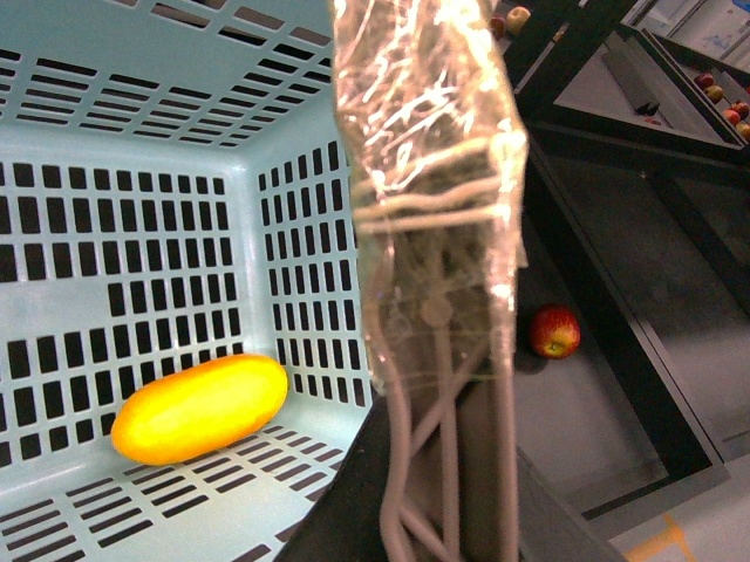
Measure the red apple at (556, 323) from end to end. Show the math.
Real span ~ 8.6 cm
Edge pixels: (551, 357), (559, 305)
Apparent span = sqrt((559 - 551)**2 + (357 - 305)**2) = 53 px
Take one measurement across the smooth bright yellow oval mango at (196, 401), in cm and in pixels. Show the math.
Real span ~ 5.4 cm
Edge pixels: (185, 370), (214, 450)
Apparent span = sqrt((214 - 185)**2 + (450 - 370)**2) = 85 px
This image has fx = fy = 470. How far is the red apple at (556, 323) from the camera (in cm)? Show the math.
Distance = focal length * real span / apparent span = 470 * 8.6 / 53 = 76.3 cm
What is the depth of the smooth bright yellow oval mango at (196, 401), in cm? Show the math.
Distance = focal length * real span / apparent span = 470 * 5.4 / 85 = 29.9 cm
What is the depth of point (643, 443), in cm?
71.8
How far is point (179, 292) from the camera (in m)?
0.33
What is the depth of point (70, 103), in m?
0.25
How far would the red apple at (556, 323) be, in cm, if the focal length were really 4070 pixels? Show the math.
Distance = focal length * real span / apparent span = 4070 * 8.6 / 53 = 660.4 cm
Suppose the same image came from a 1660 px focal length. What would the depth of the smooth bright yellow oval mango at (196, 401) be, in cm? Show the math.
Distance = focal length * real span / apparent span = 1660 * 5.4 / 85 = 105.5 cm
